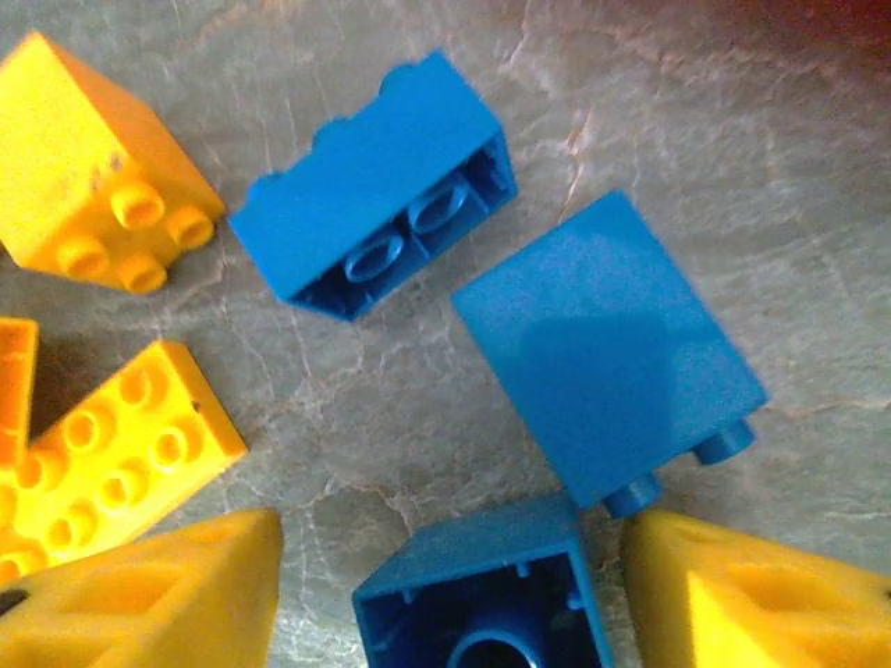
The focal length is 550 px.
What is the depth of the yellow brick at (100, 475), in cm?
12.4
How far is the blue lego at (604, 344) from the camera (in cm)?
7.9
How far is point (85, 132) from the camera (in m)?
0.105
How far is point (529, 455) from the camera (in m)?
0.112
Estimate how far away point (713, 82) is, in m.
0.112
